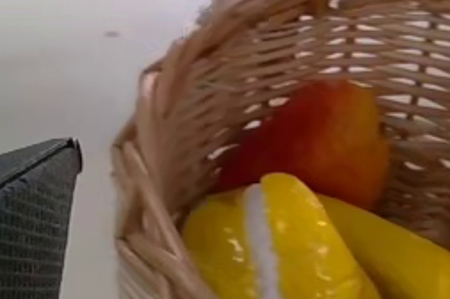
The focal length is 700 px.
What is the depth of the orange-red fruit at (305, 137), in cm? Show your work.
Actual size ≈ 5.8 cm
Edge pixels: (249, 131), (389, 148)
Apparent size = √((389 - 249)² + (148 - 131)²) = 141 px
Depth = focal length · actual size / apparent size = 700 · 5.8 / 141 = 28.8 cm
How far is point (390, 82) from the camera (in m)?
0.285
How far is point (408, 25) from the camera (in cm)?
27.2
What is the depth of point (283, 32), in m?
0.257
